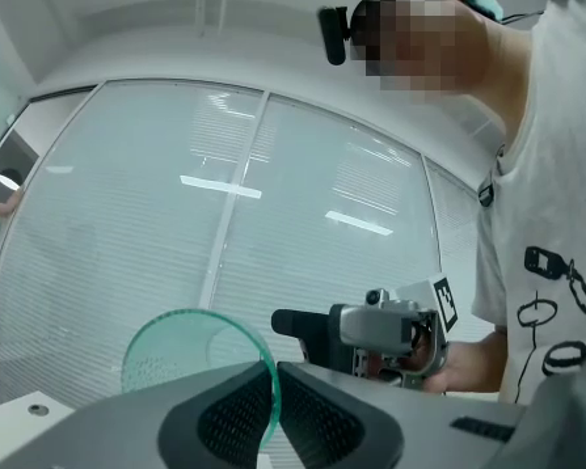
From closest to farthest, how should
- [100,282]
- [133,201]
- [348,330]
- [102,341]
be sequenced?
[348,330]
[102,341]
[100,282]
[133,201]

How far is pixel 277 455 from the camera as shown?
1.341ft

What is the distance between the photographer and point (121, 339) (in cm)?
45.6

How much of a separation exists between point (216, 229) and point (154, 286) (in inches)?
11.75

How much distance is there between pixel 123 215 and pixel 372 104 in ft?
5.51

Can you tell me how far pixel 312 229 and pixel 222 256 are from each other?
36.9cm

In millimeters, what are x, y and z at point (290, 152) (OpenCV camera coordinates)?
(-9, -392, 937)

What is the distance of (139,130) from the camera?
777mm

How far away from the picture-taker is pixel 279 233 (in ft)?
2.49

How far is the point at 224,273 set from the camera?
645 millimetres

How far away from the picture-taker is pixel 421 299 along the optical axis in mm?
176

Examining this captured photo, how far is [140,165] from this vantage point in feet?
2.33

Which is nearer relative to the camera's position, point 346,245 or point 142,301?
point 142,301

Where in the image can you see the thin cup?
[199,354]

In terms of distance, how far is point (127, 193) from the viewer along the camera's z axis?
2.140 ft

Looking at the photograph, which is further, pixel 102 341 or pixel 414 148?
pixel 414 148

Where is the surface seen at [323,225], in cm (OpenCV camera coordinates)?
(12.5, -3.7, 82.9)

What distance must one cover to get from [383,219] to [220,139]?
85.2cm
